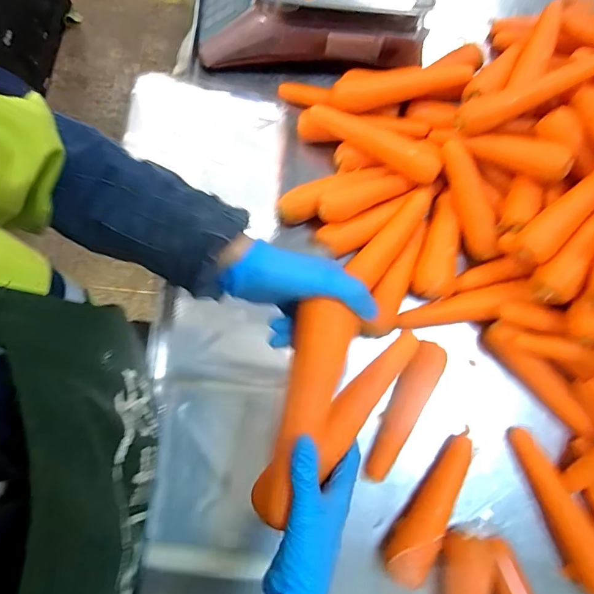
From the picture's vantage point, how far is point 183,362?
544 mm

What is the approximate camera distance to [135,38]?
5.614 ft

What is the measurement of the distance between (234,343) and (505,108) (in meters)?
0.443

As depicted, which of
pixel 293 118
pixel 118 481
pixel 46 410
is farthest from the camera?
pixel 293 118

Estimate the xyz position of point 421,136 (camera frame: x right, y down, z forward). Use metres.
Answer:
(0.170, -0.220, 0.583)

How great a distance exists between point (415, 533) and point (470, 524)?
0.079 metres

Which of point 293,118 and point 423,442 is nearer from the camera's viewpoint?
point 423,442

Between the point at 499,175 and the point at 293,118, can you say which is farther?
the point at 293,118

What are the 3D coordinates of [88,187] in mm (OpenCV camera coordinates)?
(-168, -89, 347)

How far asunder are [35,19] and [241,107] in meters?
1.547

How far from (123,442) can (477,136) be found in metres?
0.524

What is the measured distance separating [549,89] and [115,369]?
0.552 m

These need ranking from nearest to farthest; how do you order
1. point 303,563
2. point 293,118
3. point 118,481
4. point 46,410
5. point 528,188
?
point 46,410, point 118,481, point 303,563, point 528,188, point 293,118

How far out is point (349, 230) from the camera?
553 millimetres

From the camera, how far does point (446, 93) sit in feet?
1.864

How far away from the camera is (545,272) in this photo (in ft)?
1.620

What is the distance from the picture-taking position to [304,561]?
0.333 m

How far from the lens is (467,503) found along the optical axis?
52.6 cm

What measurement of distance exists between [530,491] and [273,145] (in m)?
0.550

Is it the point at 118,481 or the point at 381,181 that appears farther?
the point at 381,181

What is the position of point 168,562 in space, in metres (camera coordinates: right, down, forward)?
(-0.143, 0.293, 0.507)

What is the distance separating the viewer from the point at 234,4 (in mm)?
608

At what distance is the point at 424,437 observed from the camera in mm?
554
